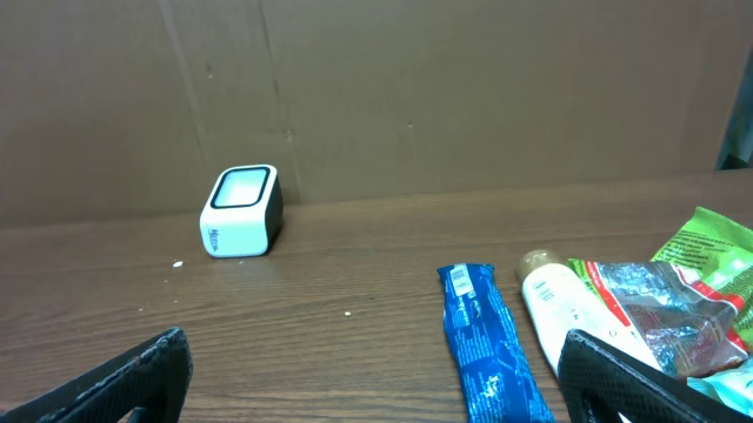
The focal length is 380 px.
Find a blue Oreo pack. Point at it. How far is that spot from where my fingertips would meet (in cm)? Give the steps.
Where the fingertips would meet: at (372, 349), depth ~ 9.5 cm
Blue Oreo pack: at (498, 383), depth ~ 25.5 cm
Ahead = object depth - fingertip depth = 25.5 - 9.5 = 16.0 cm
Right of the fingertips ~ 8.4 cm
Down from the fingertips ~ 8.2 cm
Straight-line distance = sqrt(ahead**2 + right**2 + down**2) = sqrt(16.0**2 + 8.4**2 + 8.2**2) = 19.8 cm
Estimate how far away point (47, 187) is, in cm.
68.3
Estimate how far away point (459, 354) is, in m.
0.296
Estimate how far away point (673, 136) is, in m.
0.569
